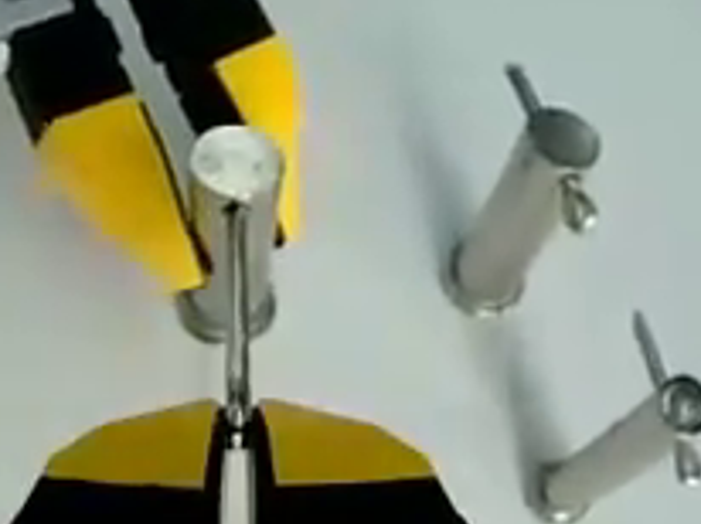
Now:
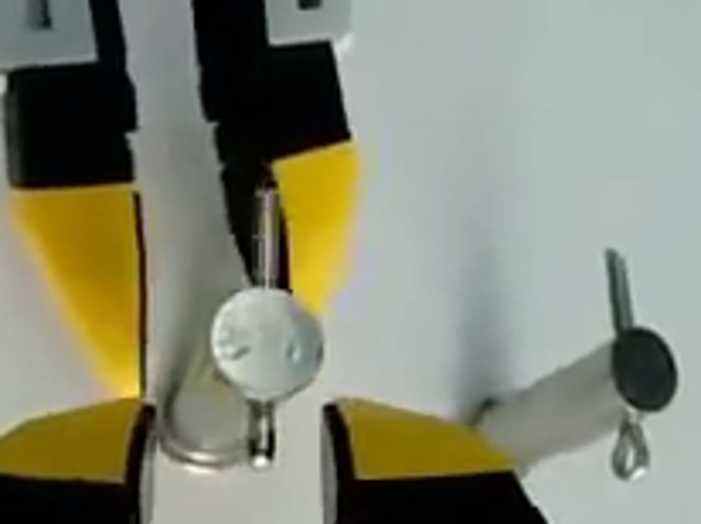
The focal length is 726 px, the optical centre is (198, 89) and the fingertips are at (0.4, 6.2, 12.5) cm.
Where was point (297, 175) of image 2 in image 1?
[238, 69]
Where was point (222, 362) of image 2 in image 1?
[202, 176]
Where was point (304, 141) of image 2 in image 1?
[236, 42]
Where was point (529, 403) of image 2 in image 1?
[489, 221]
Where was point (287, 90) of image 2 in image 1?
[211, 8]
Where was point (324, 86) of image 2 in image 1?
out of view
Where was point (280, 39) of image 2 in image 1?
out of view
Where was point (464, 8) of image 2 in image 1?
out of view
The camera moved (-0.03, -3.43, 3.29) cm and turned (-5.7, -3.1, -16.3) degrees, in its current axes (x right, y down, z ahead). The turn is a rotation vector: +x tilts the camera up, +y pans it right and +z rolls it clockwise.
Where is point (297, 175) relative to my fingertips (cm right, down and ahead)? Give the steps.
Same point in image 1: (238, 69)
Lens distortion: small
With the camera's turn undone = (238, 69) rotated by (5.7, 3.1, 16.3) degrees = (292, 15)
Disparity in y = 15 − 175 = -160 px
Pixels from centre = 15 − 89 = -74 px
Depth = (focal length × move down − pixels from centre × move ahead) / disparity = (726 × (-3.43) − (-74) × 3.29) / (-160) = (-2490.18 − (-243.46)) / (-160) = -2246.72 / (-160) = 14.0 cm
Right of the camera = (x − centre x) × depth / focal length = (297 − 198) × 14.0 / 726 = 1.9 cm
Down from the camera = (y − centre y) × depth / focal length = (175 − 89) × 14.0 / 726 = 1.7 cm
Offset = (right, down, depth) − fingertips = (1.9, 1.7, 14.0) − (0.4, 6.2, 12.5) = (1.5, -4.5, 1.5) cm
Is that point where the fingertips would close? no
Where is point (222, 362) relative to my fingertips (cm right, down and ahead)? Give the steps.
Same point in image 1: (202, 176)
Lens distortion: small
With the camera's turn undone = (202, 176) rotated by (5.7, 3.1, 16.3) degrees = (226, 108)
Disparity in y = 108 − 362 = -254 px
Pixels from centre = 108 − 89 = 19 px
Depth = (focal length × move down − pixels from centre × move ahead) / disparity = (726 × (-3.43) − 19 × 3.29) / (-254) = (-2490.18 − 62.51) / (-254) = -2552.69 / (-254) = 10.0 cm
Right of the camera ≈ 0.3 cm
Down from the camera ≈ 4.0 cm
Offset = (right, down, depth) − fingertips = (0.3, 4.0, 10.0) − (0.4, 6.2, 12.5) = (-0.1, -2.2, -2.5) cm
Is that point where the fingertips would close? no
